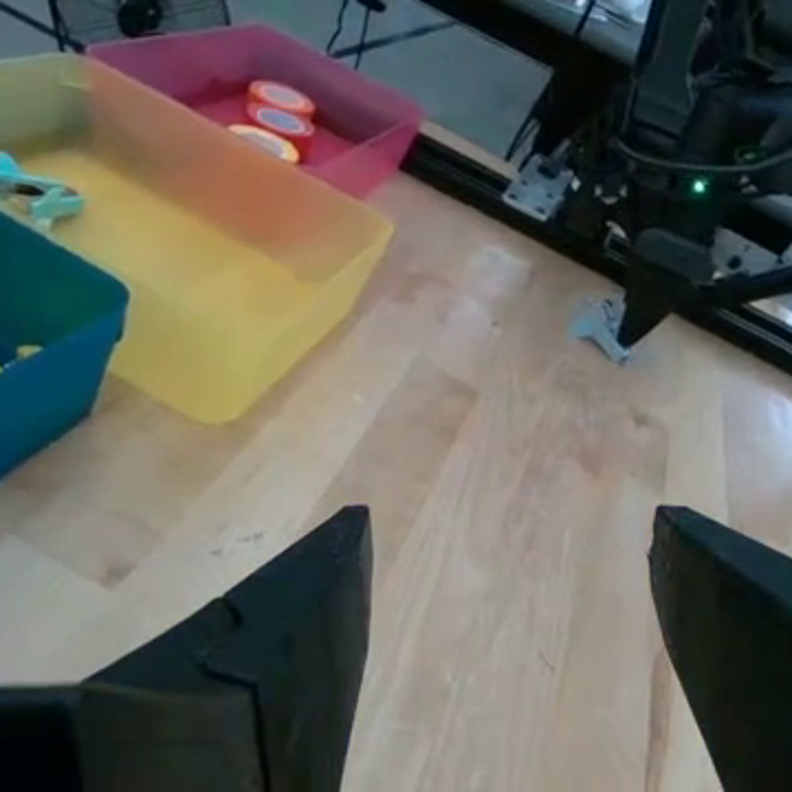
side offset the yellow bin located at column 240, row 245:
5.9 inches to the left
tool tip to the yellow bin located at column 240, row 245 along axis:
16.1 inches
